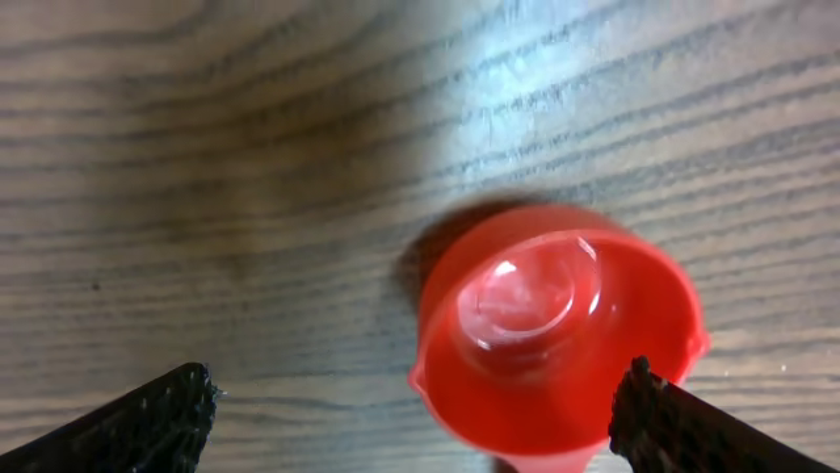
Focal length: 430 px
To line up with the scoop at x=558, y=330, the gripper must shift right.
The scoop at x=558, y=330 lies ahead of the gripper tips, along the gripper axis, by 0.03 m.
